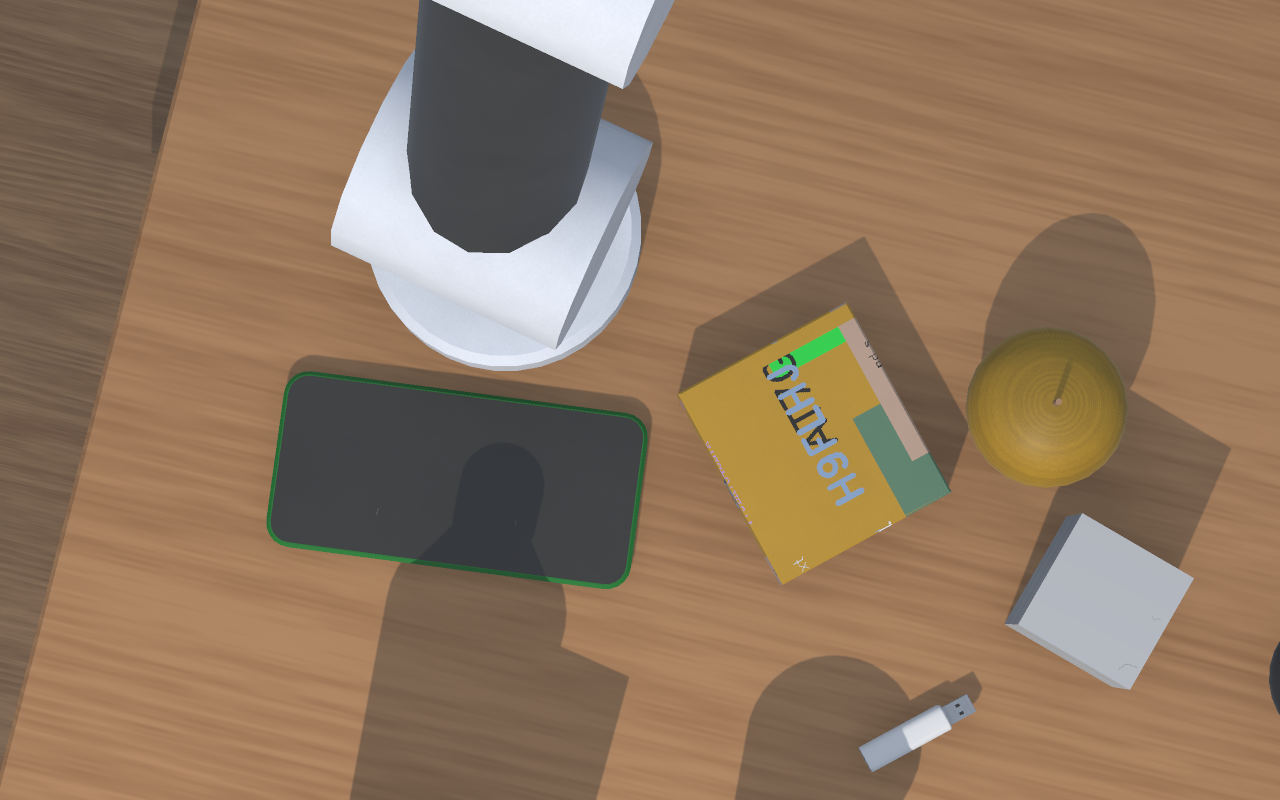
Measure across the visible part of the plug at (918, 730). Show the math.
Physical size ~ 4.9 cm
Endpoints: (865, 759), (971, 702)
Size in pixels = sqrt((971 - 865)**2 + (759 - 702)**2) = 120 px
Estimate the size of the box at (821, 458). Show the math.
Physical size ~ 8.8 cm
Endpoints: (761, 348), (865, 538)
Size in pixels = sqrt((865 - 761)**2 + (538 - 348)**2) = 217 px
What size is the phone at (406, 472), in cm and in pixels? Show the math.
Physical size ~ 15.1 cm
Endpoints: (275, 455), (638, 504)
Size in pixels = sqrt((638 - 275)**2 + (504 - 455)**2) = 366 px
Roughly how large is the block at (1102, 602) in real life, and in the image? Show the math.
Physical size ~ 5.6 cm
Endpoints: (1038, 566), (1160, 636)
Size in pixels = sqrt((1160 - 1038)**2 + (636 - 566)**2) = 141 px
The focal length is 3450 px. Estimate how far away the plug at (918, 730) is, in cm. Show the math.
Depth = focal length * physical size / size in pixels = 3450 * 4.9 / 120 = 140.9 cm
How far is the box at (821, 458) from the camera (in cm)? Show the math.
Depth = focal length * physical size / size in pixels = 3450 * 8.8 / 217 = 139.9 cm
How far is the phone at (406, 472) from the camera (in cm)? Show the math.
Depth = focal length * physical size / size in pixels = 3450 * 15.1 / 366 = 142.3 cm
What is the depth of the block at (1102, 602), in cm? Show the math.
Depth = focal length * physical size / size in pixels = 3450 * 5.6 / 141 = 137.0 cm
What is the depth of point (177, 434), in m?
1.433
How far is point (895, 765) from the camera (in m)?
1.425
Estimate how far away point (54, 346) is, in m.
2.178
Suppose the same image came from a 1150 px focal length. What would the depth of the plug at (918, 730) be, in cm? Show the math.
Depth = focal length * physical size / size in pixels = 1150 * 4.9 / 120 = 47.0 cm
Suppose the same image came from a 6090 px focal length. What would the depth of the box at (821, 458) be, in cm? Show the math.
Depth = focal length * physical size / size in pixels = 6090 * 8.8 / 217 = 247.0 cm
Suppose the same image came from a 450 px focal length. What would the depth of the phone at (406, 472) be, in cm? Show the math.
Depth = focal length * physical size / size in pixels = 450 * 15.1 / 366 = 18.6 cm
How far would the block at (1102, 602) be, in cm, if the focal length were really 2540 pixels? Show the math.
Depth = focal length * physical size / size in pixels = 2540 * 5.6 / 141 = 100.9 cm
